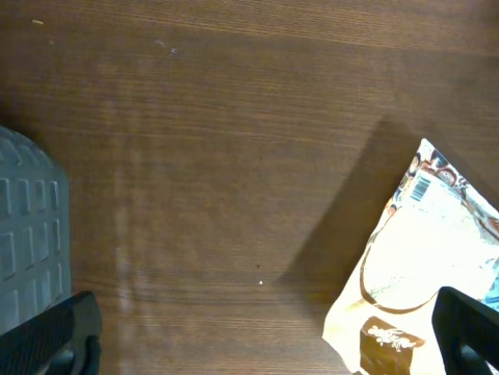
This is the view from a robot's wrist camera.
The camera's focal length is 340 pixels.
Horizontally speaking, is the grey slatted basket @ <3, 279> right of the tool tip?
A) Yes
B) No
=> B) No
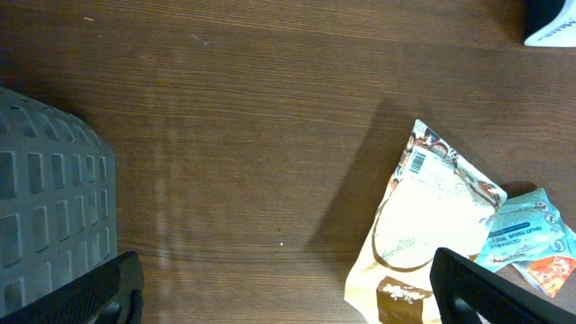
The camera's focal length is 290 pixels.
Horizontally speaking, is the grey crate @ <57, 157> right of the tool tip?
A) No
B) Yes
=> A) No
